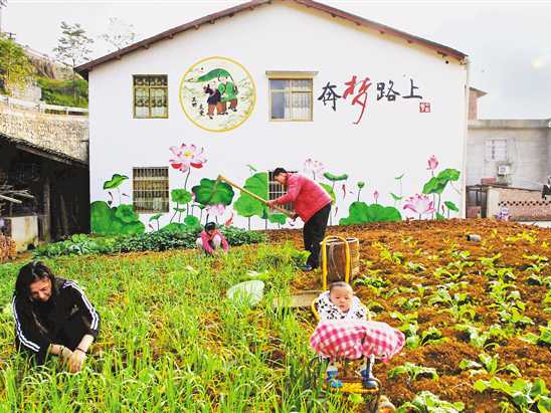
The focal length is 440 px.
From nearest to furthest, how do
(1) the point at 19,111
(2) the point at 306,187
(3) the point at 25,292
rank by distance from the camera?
(3) the point at 25,292 → (2) the point at 306,187 → (1) the point at 19,111

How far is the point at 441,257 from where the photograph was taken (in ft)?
23.3

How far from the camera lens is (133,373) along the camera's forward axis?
3.24m

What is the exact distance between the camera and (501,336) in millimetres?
3980

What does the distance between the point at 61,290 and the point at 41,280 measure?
272 millimetres

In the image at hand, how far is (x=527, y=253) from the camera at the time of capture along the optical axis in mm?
6887

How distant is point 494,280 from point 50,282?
5.12m

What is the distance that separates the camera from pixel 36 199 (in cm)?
1325

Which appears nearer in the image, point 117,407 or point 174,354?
point 117,407

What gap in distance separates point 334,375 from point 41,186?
13.2 m

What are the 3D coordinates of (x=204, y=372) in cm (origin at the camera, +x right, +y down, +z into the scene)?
(-50, 118, 314)

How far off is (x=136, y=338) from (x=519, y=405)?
281 centimetres

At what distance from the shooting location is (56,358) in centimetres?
324

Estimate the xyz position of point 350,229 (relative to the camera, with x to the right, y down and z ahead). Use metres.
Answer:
(2.13, 0.66, 12.69)

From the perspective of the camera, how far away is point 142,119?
1320 centimetres

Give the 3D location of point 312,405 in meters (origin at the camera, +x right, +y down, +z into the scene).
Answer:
(0.24, 1.32, 2.94)

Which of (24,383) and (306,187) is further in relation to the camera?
(306,187)

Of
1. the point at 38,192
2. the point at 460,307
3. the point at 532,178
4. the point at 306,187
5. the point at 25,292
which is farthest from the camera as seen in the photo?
the point at 532,178

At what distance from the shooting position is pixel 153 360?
3537 millimetres

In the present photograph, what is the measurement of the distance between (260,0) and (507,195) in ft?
50.7

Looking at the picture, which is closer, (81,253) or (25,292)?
(25,292)

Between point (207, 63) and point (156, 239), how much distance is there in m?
5.63

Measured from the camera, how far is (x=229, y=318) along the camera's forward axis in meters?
4.06
